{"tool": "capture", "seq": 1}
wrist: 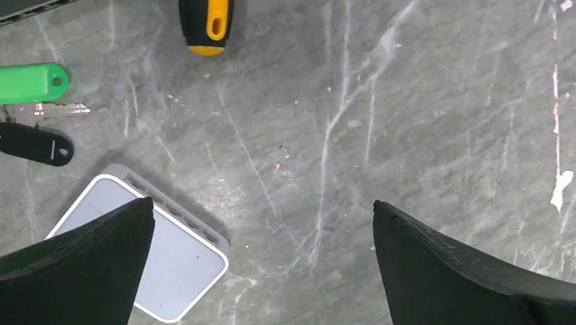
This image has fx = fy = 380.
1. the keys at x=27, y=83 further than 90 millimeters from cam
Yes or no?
Yes.
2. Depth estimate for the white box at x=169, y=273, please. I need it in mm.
250 millimeters.
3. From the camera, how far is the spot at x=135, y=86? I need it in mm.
233 millimeters.
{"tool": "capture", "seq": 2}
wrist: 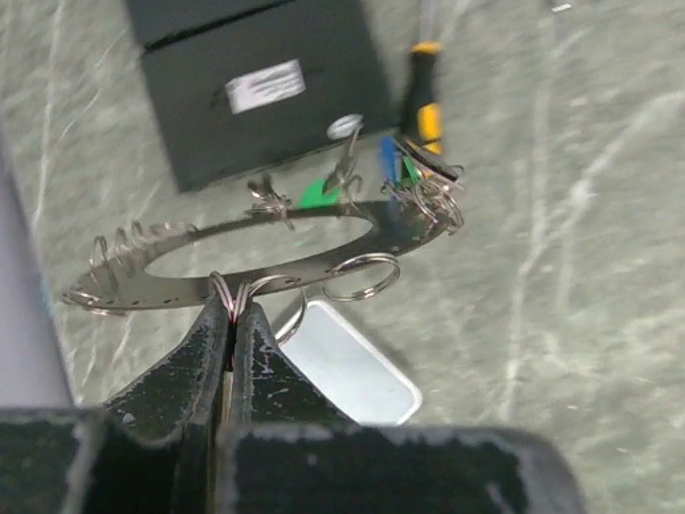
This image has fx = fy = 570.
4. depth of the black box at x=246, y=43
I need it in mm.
377 millimeters.
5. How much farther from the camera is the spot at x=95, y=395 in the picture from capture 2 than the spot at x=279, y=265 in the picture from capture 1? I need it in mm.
138 millimeters.
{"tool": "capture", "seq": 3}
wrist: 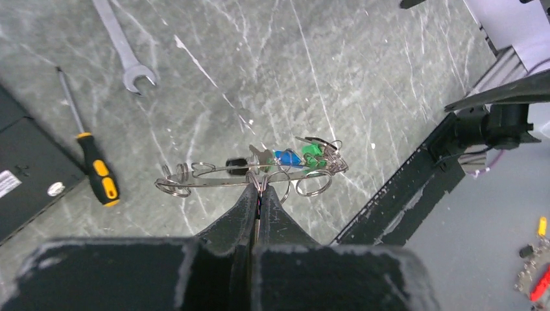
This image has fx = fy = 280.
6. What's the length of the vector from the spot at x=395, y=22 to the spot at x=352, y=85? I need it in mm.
181 millimeters.
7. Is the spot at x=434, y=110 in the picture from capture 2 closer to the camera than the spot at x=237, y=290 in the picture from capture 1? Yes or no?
No.
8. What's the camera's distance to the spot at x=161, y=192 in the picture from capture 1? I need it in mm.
254 millimeters.
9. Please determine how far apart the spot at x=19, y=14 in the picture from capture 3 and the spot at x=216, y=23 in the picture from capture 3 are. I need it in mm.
260 millimeters.
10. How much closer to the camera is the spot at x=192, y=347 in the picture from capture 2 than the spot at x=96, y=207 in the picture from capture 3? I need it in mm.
281 millimeters.
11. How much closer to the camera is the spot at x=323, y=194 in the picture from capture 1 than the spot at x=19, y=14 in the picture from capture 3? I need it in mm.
97 millimeters.
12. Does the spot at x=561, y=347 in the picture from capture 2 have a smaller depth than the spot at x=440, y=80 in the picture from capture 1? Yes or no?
No.
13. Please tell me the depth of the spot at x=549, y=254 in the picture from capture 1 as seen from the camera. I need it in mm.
312 millimeters.
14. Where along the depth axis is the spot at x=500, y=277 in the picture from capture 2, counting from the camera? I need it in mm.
417 millimeters.
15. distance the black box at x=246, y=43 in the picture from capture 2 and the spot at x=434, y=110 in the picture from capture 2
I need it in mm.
133 millimeters.
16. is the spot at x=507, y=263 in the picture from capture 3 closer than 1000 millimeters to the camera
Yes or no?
Yes.
